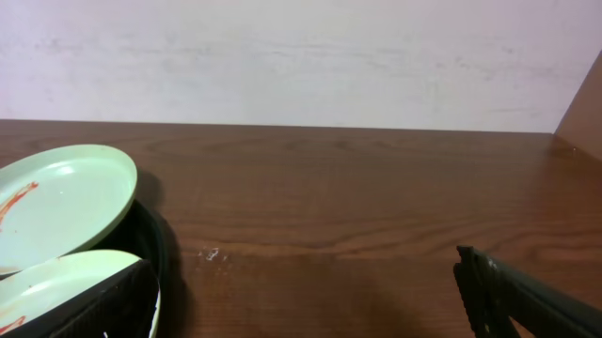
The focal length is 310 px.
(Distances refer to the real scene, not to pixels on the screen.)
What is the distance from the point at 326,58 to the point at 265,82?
121mm

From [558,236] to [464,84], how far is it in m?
0.33

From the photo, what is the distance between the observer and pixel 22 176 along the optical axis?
361 millimetres

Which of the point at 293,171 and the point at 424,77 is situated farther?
the point at 424,77

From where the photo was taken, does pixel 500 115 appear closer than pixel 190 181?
No

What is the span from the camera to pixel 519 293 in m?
0.07

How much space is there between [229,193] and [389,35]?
39.1 centimetres

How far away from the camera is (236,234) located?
34.9cm

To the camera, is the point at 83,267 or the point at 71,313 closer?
the point at 71,313

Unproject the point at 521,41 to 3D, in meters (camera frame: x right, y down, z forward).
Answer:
(0.406, -0.229, 0.548)

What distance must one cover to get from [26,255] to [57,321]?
0.32 meters

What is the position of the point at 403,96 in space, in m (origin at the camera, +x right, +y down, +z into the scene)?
(0.205, -0.140, 0.597)

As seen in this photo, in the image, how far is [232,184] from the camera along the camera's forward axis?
436 mm

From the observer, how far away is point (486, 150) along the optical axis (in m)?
0.56

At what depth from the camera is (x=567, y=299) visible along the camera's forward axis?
63mm

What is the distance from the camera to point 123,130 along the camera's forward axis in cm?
57.7

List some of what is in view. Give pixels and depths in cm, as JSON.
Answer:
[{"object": "brown wooden table", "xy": [357, 207], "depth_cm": 40.3}]

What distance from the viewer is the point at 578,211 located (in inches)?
16.21
